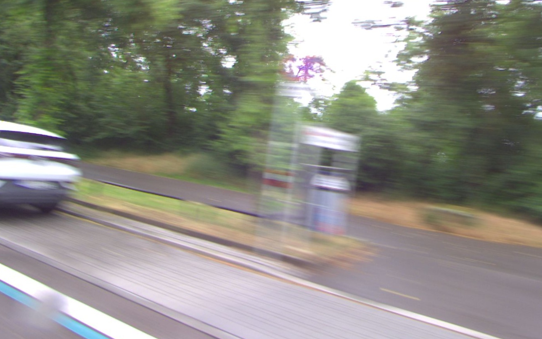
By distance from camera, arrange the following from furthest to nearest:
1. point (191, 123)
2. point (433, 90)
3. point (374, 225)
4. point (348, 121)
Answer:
point (191, 123) > point (433, 90) > point (348, 121) > point (374, 225)

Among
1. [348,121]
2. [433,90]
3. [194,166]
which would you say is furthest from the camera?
[194,166]

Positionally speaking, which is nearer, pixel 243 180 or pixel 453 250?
pixel 453 250

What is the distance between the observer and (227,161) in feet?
56.3

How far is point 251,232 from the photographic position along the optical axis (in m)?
7.34

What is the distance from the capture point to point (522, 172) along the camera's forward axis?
11036 millimetres

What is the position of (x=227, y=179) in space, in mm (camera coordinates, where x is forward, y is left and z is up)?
(15294, 1590, -358)

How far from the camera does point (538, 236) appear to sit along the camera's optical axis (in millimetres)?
10179

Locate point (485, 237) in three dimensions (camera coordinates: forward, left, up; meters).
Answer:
(9.88, -5.24, -1.61)

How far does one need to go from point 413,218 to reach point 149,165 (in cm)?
1102

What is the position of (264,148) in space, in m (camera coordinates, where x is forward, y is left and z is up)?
(8.03, 0.12, 0.39)

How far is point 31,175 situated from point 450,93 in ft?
38.8

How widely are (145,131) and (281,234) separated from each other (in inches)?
528

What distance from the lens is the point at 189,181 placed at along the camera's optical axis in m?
15.2

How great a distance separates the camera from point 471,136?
12700mm

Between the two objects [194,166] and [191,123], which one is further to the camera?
[191,123]

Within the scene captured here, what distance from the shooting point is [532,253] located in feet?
28.3

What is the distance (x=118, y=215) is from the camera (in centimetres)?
842

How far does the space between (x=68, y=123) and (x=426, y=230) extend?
1943cm

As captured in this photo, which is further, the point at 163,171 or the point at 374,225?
the point at 163,171

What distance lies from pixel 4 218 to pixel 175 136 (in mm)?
12931

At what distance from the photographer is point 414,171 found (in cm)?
1317

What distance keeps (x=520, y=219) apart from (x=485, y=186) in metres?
2.16
